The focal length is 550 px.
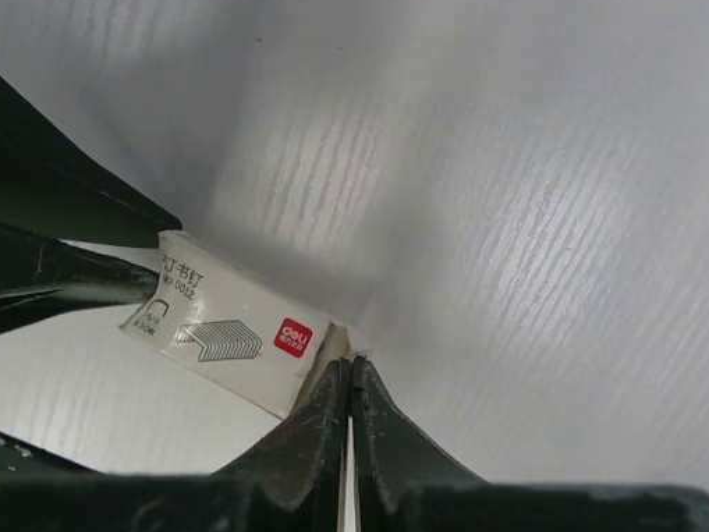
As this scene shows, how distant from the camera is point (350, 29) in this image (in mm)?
150

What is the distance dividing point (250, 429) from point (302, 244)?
2.64 inches

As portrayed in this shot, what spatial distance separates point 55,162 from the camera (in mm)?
119

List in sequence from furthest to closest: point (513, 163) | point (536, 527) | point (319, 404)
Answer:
point (513, 163) → point (319, 404) → point (536, 527)

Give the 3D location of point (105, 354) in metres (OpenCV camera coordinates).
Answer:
(-0.084, 0.030, 0.183)

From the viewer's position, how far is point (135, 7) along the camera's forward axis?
0.512 feet

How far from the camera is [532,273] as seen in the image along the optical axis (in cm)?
15.7

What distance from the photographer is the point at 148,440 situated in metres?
0.188

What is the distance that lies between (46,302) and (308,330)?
0.222 feet

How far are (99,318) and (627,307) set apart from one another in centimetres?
16.5

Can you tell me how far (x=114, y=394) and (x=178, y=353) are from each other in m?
0.052

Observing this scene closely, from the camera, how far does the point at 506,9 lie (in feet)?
0.470

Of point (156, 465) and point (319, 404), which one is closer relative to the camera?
point (319, 404)

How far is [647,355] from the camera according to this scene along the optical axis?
0.158 meters

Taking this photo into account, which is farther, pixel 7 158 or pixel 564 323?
pixel 564 323

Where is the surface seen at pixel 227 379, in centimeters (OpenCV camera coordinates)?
(-3.5, 3.2, 15.2)

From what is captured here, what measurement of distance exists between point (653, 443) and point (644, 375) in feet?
0.077

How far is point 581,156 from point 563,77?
2.1 centimetres

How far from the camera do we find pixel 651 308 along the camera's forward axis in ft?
0.508

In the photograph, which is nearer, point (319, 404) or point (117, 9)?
point (319, 404)

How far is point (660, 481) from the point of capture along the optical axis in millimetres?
166

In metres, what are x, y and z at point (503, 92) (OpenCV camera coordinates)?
(0.040, -0.046, 0.148)

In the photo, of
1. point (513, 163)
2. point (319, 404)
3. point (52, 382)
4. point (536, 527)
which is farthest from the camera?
point (52, 382)
